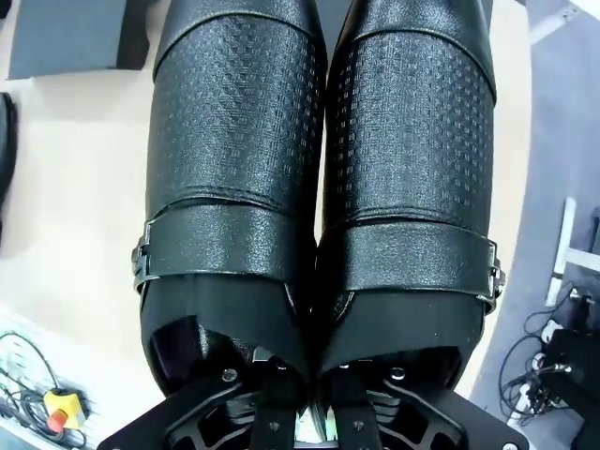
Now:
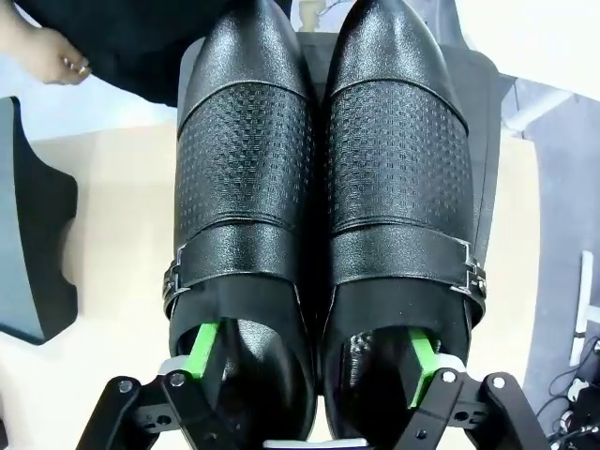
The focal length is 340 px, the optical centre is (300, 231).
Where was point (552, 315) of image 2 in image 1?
[533, 250]
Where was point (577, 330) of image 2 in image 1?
[556, 270]
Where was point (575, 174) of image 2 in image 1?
[566, 128]
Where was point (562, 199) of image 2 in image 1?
[551, 145]
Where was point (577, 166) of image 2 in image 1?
[569, 121]
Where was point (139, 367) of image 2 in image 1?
hidden
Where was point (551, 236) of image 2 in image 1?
[538, 176]
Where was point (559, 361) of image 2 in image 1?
[535, 298]
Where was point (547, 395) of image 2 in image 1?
[521, 330]
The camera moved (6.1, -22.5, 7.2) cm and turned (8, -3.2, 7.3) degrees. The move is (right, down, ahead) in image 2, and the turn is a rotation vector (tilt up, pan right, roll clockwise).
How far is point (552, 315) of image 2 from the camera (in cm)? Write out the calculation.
Same point in image 1: (533, 250)
Lens distortion: too large to triangulate
Estimated depth ≈ 107.6 cm
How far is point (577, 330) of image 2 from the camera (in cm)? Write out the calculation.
Same point in image 1: (556, 270)
Lens distortion: too large to triangulate
Estimated depth ≈ 104.5 cm
